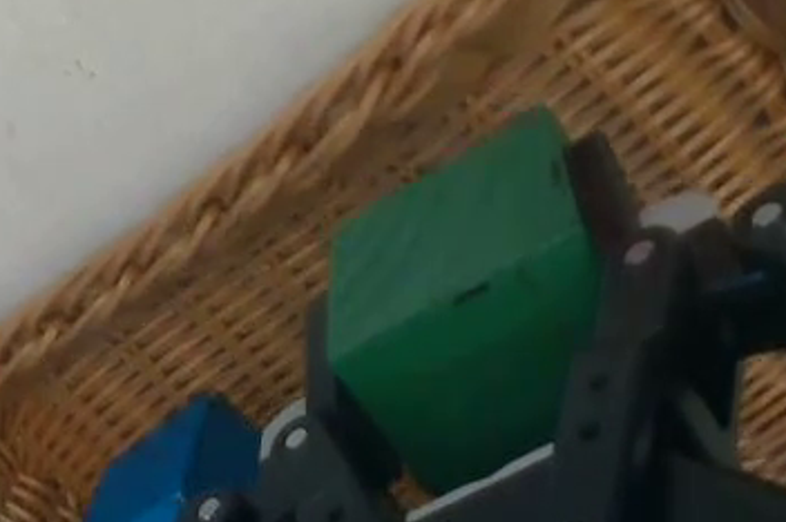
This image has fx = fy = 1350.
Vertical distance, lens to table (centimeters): 34
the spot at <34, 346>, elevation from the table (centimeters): 6
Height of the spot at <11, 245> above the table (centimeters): 0
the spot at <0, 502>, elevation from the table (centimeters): 3
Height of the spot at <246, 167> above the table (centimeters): 6
